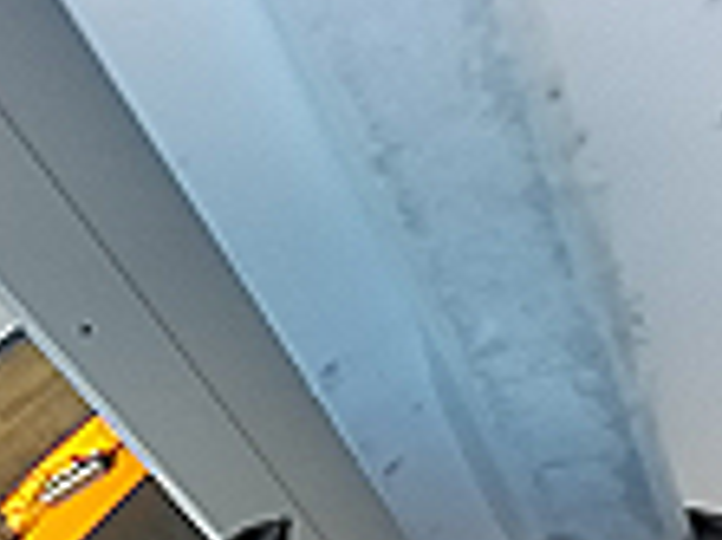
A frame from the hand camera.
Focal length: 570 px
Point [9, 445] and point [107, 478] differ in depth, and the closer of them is point [107, 478].
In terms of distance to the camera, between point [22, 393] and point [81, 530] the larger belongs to point [22, 393].
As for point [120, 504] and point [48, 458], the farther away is point [48, 458].
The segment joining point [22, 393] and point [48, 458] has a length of 2.2 ft.
